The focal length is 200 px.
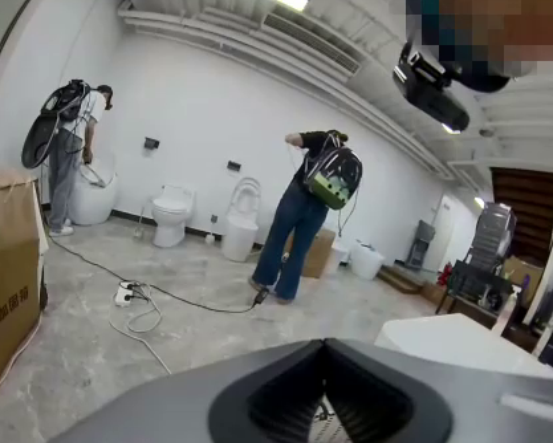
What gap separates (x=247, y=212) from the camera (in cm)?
257.9

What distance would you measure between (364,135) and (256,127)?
68.51 inches

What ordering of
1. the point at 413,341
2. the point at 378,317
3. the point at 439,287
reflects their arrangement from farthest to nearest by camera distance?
the point at 439,287, the point at 378,317, the point at 413,341

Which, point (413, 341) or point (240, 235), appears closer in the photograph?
point (413, 341)

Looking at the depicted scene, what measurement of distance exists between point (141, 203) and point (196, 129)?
3.879 ft

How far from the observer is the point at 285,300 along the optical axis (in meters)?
1.62

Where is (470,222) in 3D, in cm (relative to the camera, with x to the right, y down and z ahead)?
(568.2, -13.6, 421.5)

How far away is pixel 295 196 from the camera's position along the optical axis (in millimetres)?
1471

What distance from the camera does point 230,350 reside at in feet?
3.03

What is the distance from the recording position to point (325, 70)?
217.1 cm

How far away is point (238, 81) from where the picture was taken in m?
2.48

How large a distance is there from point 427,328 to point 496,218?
322.2 centimetres

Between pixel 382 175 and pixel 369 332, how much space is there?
2.81 metres

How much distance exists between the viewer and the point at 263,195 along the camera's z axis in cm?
284.4

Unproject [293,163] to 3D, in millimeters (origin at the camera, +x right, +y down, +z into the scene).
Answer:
(233, -835, 2848)

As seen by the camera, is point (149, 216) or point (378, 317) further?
point (149, 216)

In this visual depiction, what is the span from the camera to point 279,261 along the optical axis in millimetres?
1612

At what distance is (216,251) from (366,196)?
8.339ft

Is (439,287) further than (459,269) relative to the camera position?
Yes

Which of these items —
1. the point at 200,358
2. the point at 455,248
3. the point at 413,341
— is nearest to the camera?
the point at 413,341

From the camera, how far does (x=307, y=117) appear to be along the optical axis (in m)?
2.76

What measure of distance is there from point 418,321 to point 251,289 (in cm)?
136.1

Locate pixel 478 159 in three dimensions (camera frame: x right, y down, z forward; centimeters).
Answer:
(325.6, -116.5, 223.3)
